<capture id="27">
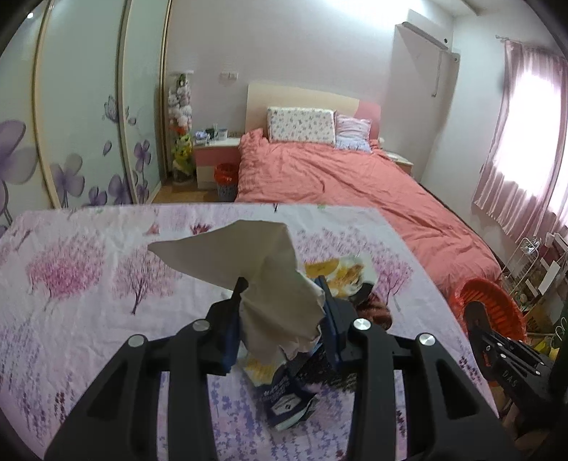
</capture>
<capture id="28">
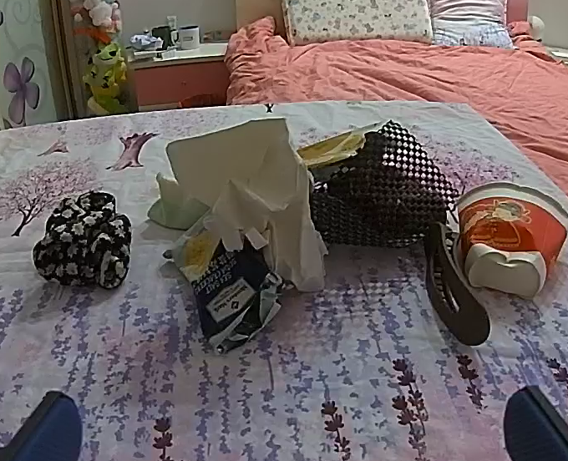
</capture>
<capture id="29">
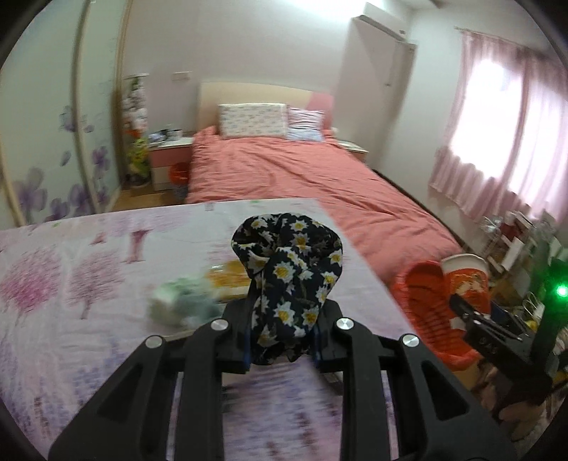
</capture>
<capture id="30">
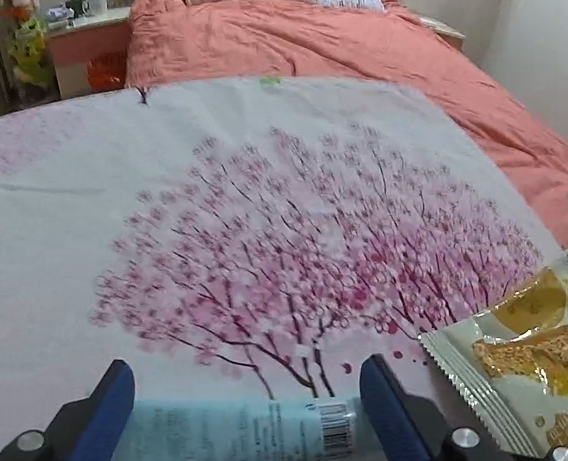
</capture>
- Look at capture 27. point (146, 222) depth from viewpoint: 0.39 m
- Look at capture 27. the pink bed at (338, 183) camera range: 1.33 m
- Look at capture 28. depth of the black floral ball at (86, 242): 0.32 m
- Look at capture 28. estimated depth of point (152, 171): 0.48 m
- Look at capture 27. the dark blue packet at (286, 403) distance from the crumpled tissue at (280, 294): 0.15 m
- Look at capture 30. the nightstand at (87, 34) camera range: 1.39 m
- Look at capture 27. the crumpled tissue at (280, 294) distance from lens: 0.10 m
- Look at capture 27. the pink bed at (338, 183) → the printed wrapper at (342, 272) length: 1.14 m
